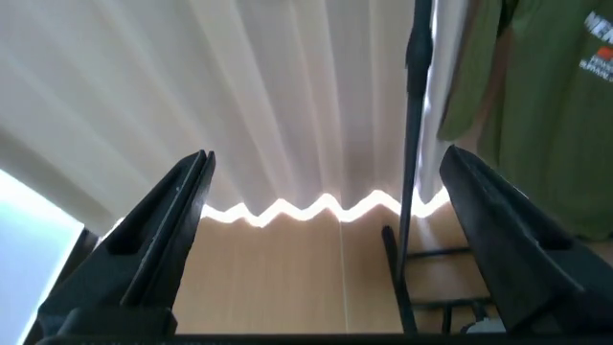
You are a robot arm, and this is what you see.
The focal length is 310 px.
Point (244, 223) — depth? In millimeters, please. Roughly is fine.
Roughly 1310 mm from the viewpoint.
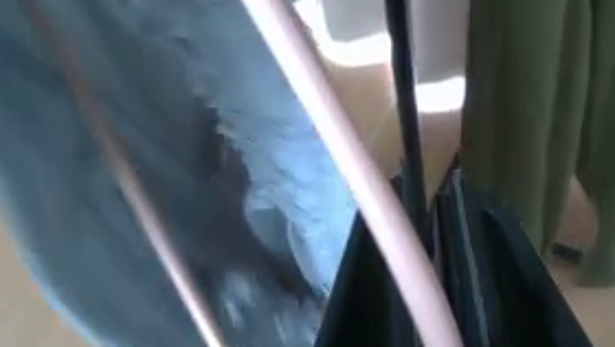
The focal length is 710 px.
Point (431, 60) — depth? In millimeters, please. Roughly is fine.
Roughly 1101 mm from the viewpoint.
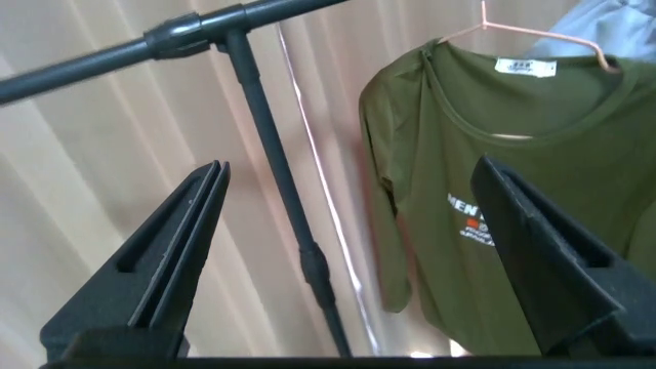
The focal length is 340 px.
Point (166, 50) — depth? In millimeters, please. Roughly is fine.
Roughly 264 mm from the viewpoint.
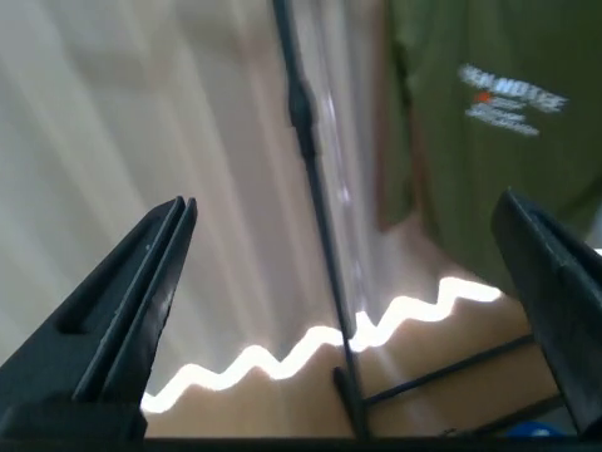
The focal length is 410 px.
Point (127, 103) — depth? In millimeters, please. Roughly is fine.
Roughly 701 mm from the viewpoint.
